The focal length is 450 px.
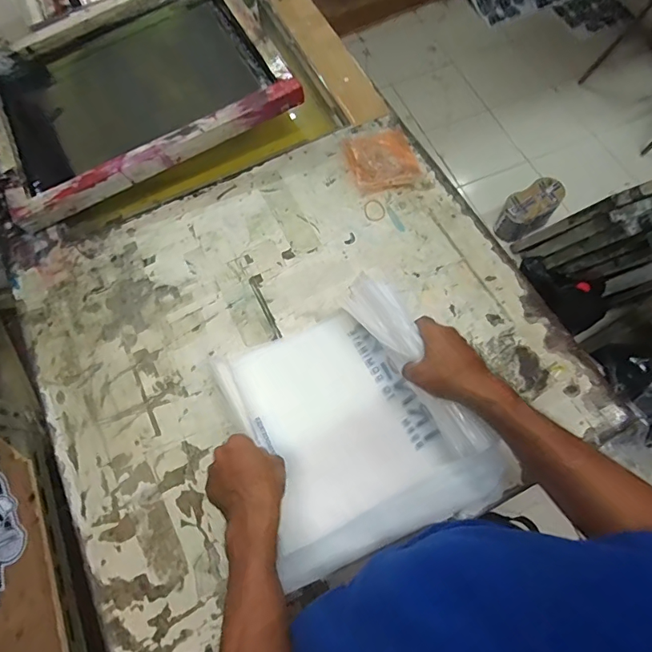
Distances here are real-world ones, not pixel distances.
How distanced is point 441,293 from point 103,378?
1.680ft

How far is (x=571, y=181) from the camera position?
1.602m

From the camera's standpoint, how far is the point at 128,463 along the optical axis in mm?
595

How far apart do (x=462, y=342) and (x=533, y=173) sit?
1449mm

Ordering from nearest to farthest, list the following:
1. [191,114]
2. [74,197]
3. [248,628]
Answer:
1. [248,628]
2. [74,197]
3. [191,114]

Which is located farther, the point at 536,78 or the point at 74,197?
the point at 536,78

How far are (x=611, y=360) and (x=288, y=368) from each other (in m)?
1.079

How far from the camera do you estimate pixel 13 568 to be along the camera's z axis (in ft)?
1.703

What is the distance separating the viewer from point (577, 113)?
68.15 inches

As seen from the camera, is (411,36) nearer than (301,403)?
No

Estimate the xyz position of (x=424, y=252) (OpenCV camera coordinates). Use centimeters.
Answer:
(15.5, -11.5, 69.8)

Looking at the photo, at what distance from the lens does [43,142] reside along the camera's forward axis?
103.7 centimetres

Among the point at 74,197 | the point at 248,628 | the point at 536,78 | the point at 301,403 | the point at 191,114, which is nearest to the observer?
the point at 248,628

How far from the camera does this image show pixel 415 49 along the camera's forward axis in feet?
6.005

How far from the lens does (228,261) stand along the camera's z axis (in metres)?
0.705

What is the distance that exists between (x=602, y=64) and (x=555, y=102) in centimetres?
23.9

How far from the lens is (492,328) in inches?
25.33

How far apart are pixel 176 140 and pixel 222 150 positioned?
0.358 feet

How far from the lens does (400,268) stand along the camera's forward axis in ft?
2.269

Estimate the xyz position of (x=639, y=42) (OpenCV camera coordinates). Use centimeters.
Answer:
(120.0, -108.3, 170.4)

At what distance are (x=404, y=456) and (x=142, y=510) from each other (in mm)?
344

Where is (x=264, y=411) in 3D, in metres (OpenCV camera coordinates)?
(-0.084, 0.117, 0.611)

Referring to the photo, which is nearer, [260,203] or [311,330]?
[311,330]
